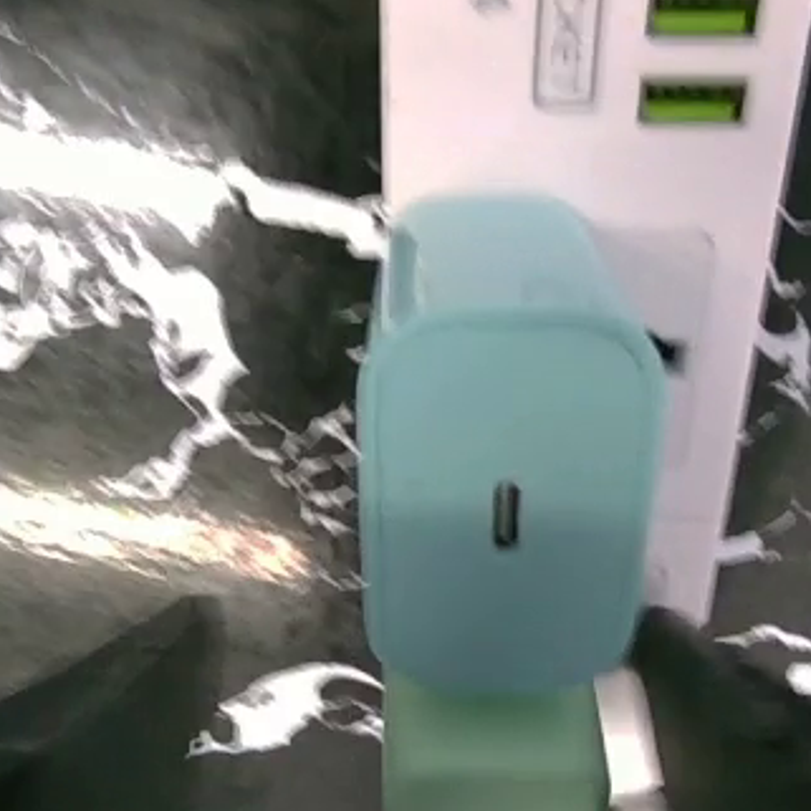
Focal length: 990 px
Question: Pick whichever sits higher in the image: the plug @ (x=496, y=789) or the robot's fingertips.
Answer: The robot's fingertips

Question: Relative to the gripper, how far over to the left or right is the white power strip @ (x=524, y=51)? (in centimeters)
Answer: Right: 1.2cm

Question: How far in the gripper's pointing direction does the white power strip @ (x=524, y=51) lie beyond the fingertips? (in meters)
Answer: 0.030m

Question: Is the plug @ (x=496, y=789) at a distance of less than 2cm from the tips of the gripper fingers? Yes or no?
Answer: No

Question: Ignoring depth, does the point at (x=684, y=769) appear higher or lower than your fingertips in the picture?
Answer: Lower

